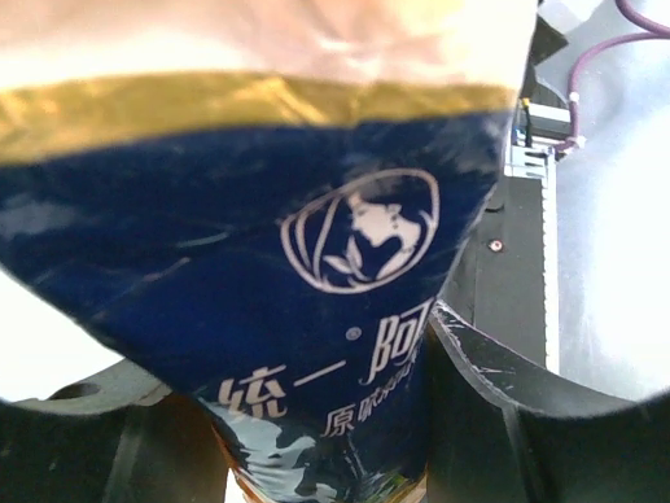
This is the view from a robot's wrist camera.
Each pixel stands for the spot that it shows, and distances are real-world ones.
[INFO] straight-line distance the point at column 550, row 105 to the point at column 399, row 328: 17.8 inches
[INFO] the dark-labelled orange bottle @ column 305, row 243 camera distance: 2.7 inches
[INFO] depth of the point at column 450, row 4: 2.2 inches
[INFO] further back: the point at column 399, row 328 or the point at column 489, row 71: the point at column 399, row 328
